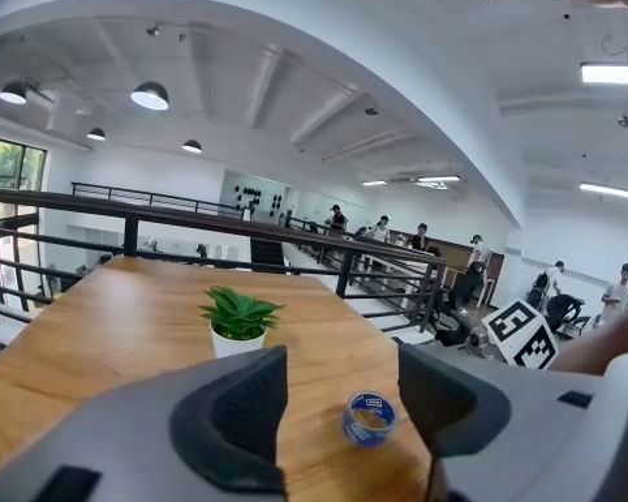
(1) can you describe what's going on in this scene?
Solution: a gripper is held over a wooden surface with a potted plant and a small round roll on it. behind a dark railing there's a big white room with hanging lamps, and several people are standing around on the right side.
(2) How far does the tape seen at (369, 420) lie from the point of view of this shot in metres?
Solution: 0.28
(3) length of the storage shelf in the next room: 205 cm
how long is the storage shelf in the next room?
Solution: the storage shelf is 205 cm long.
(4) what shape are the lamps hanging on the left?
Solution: they're dome shaped, like upside-down bowls.
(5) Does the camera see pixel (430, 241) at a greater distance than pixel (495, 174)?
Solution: yes
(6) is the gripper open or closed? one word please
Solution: open
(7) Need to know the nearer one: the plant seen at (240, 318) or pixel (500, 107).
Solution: plant seen at (240, 318)
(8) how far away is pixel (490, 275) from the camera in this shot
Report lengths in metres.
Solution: 3.64
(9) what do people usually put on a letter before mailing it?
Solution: a postage stamp
